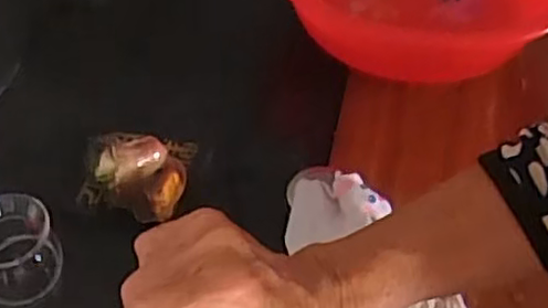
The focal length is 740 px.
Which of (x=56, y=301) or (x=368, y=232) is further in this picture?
(x=56, y=301)

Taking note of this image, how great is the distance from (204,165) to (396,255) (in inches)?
10.88

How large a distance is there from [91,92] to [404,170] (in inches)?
11.98

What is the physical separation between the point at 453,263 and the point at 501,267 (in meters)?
0.03

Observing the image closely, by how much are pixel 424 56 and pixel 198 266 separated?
356 millimetres

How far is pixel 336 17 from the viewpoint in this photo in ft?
2.06

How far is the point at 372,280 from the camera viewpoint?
0.36m

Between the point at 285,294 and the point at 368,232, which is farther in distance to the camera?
the point at 368,232

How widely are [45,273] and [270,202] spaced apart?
0.18 m

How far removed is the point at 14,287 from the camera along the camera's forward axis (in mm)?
524

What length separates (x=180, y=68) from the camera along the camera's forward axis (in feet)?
2.43

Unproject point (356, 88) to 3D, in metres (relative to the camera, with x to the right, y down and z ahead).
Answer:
(0.074, -0.060, 0.677)

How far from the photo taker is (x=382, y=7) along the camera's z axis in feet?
2.37

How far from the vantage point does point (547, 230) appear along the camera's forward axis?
38.3 centimetres

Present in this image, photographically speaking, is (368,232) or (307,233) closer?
(368,232)

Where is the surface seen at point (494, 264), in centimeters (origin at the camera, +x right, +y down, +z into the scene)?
(10.8, 5.4, 38.2)

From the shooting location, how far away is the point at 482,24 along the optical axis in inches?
27.90

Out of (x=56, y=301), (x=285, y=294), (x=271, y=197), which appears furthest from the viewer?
(x=271, y=197)

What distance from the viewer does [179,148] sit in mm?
615

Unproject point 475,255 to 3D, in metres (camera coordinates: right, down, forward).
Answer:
(0.098, 0.049, 0.378)

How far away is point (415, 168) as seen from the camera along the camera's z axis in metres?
0.63

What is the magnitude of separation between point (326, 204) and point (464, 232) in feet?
0.64

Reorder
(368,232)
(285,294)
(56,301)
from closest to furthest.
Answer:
(285,294) < (368,232) < (56,301)
